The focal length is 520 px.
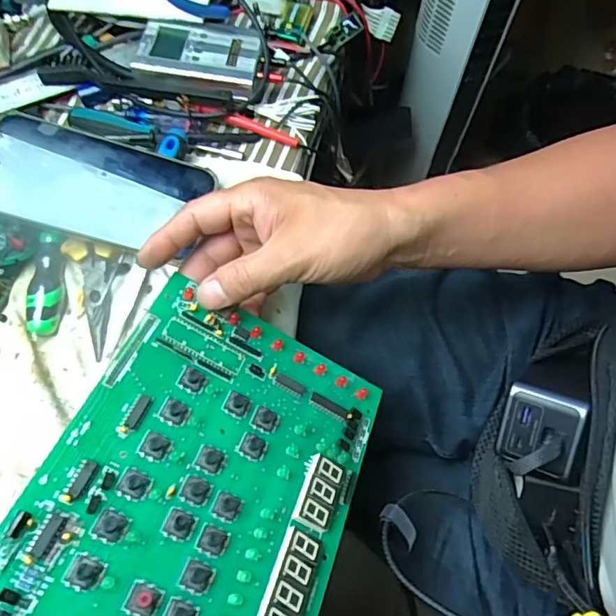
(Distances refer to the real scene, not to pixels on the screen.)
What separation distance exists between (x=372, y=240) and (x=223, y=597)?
8.02 inches

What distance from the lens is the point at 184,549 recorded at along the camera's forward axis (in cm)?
26.0

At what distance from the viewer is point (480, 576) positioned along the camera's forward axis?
1.338ft

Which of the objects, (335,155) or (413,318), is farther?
(335,155)

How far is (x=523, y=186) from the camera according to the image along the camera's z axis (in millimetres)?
329

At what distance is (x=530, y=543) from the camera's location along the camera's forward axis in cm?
34.1

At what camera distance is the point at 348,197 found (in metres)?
0.301

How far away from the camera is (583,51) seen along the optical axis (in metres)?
1.317

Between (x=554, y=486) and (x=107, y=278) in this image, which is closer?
(x=554, y=486)

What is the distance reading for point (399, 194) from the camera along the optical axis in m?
0.313

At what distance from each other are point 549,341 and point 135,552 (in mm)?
343

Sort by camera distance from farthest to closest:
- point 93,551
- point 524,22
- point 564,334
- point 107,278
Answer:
point 524,22, point 564,334, point 107,278, point 93,551

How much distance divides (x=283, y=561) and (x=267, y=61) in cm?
38.2

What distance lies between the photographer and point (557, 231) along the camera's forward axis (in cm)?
34.3

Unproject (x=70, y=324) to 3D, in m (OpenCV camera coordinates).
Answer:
(-0.172, 0.012, 0.376)

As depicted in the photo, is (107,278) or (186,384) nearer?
(186,384)

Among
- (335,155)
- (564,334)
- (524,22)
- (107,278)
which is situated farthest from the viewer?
(524,22)

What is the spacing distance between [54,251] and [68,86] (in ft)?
0.521

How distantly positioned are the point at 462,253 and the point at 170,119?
0.870 ft

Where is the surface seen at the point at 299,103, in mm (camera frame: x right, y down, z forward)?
(-8, -177, 450)

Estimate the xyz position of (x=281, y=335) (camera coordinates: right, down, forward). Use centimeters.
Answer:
(-1.7, 1.8, 33.8)

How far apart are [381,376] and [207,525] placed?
0.644 ft

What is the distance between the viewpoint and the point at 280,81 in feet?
1.461
